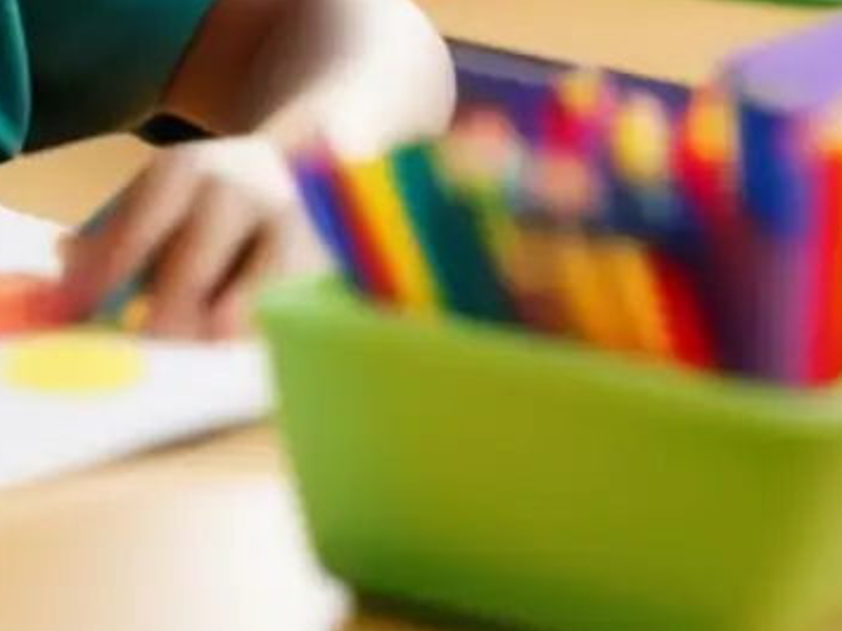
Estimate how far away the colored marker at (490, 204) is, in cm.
130.7
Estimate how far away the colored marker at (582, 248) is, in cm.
129.5
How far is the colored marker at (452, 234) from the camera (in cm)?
131.5
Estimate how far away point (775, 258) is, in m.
1.274
